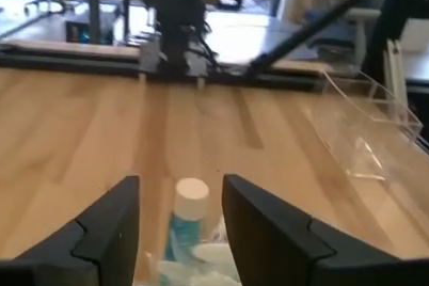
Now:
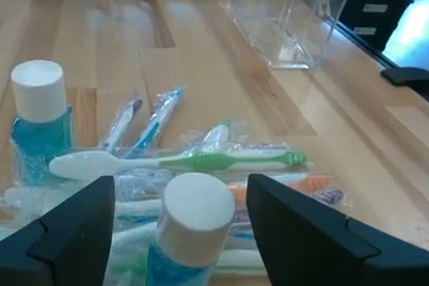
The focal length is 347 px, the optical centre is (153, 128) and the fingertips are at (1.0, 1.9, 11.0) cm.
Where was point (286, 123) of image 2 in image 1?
[362, 228]
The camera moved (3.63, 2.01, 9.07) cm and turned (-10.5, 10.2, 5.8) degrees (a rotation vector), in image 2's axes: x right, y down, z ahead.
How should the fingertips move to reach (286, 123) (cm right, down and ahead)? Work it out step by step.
Same point in image 1: (362, 228)
Lens distortion: small, but the point shifts too little to triangulate reliably
Depth: about 29.2 cm
Right of the camera = (x - centre x) * depth / focal length = (286 - 153) * 29.2 / 347 = 11.2 cm
Down from the camera = (y - centre y) * depth / focal length = (123 - 128) * 29.2 / 347 = -0.4 cm
Offset = (right, down, depth) - fingertips = (11.2, -0.4, 29.2) - (1.0, 1.9, 11.0) = (10.2, -2.3, 18.2) cm
Would closing now pinch that exact spot? no
